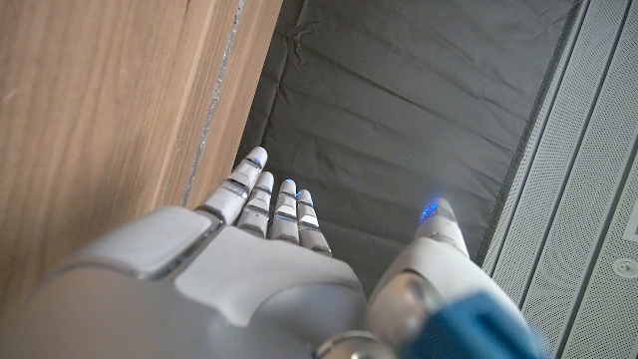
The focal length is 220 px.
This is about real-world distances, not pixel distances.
Could you work out the distance between point x=527, y=172 and point x=232, y=121?

Measured point to point, point x=527, y=172 and point x=232, y=121 are 68.1 inches apart.

Say how far point x=404, y=45 is from point x=483, y=192.

distance from point x=404, y=45 to point x=483, y=192 is roughly 18.9 inches

Point x=89, y=158 and point x=404, y=45: how much farther off is the second one?

Measured from the camera, point x=404, y=45 sits behind point x=89, y=158 by 18.5 inches.

What's the z-distance of point x=527, y=172 from the camera?

Point x=527, y=172 has a depth from the camera of 54.4 inches.

Are the camera and point x=483, y=192 separated by more than 10 inches? (yes/no)

yes

is point x=567, y=172 further away than 100 inches from cam
(yes/no)

no

Depth check: which is nearer the camera, point x=232, y=84 or point x=232, y=121?

Of point x=232, y=84 and point x=232, y=121, the shallower in depth is point x=232, y=84.

